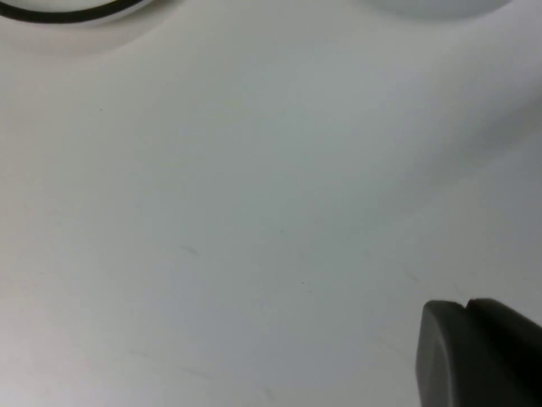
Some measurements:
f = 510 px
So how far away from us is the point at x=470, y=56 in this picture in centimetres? approximately 31.3 centimetres
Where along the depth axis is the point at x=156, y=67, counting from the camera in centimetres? approximately 31.7 centimetres
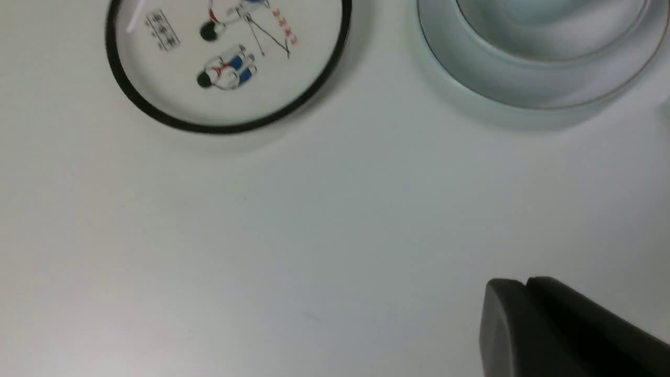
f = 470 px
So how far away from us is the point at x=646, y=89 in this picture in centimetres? approximately 34.0 centimetres
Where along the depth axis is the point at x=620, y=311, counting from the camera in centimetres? approximately 31.4 centimetres
